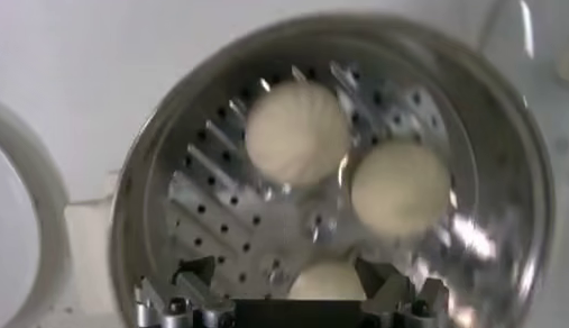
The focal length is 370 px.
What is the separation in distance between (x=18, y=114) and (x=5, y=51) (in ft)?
0.163

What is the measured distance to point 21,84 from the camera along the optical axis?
11.48 inches

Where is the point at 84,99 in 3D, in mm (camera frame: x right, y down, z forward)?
(-164, -53, 296)

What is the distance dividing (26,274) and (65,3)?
0.239 m

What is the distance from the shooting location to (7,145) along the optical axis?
0.298 metres

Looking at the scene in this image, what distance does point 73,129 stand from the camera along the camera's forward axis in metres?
0.300

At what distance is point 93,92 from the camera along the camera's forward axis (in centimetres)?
29.5

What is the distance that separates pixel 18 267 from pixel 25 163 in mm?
99

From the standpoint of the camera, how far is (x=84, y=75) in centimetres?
29.3

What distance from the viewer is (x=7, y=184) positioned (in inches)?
11.97

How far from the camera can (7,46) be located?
285mm

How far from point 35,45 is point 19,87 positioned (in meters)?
0.037

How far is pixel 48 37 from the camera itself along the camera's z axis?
286mm

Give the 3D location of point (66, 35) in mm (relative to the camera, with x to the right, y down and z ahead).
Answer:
(-173, -102, 286)

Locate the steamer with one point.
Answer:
(147,194)
